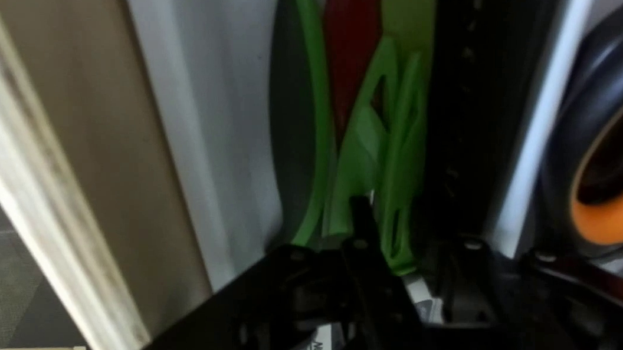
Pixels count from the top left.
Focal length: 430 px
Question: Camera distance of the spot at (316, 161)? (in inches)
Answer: 5.9 in

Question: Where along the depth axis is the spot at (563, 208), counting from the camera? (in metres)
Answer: 0.126 m

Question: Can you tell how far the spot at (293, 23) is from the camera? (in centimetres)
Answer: 12.9 cm

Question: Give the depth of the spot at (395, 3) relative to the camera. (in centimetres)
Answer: 12.8 cm

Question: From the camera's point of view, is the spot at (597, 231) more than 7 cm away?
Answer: yes

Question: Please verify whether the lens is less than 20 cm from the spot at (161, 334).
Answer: yes

